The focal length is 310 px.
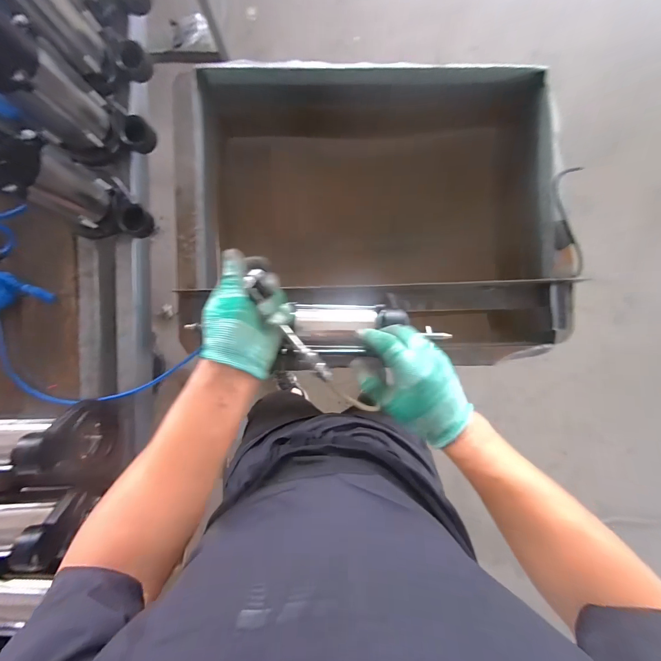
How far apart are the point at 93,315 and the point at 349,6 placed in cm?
171.1

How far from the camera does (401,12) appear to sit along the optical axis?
55.16 inches

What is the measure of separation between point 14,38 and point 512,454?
771 mm

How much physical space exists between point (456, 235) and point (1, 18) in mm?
814

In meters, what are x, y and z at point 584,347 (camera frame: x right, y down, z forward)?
(1.133, 0.074, 1.366)

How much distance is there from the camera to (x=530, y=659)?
183 mm

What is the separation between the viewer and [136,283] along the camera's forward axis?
1.937ft

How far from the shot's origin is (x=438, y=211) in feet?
2.500

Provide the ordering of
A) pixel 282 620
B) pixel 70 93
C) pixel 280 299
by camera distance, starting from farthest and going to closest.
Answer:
1. pixel 70 93
2. pixel 280 299
3. pixel 282 620

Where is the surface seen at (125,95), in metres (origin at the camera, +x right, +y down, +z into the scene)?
(-0.387, -0.444, 0.579)

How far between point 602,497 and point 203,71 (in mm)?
2293

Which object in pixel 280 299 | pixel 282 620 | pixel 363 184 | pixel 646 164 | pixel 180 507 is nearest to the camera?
pixel 282 620

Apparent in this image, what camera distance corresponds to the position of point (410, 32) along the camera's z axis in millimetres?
1439

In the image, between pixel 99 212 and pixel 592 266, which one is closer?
pixel 99 212

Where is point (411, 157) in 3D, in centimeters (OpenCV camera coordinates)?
(19.9, -42.4, 75.0)

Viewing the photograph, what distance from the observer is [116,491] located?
1.003ft

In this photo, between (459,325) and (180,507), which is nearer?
(180,507)

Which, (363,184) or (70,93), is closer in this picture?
(70,93)

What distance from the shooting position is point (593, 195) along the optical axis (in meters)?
1.543

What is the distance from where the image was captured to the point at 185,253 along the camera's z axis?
1.929 ft

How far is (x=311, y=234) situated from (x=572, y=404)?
1.447 meters

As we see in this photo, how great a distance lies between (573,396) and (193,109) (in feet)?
5.838

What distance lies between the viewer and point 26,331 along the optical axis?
58.1 cm
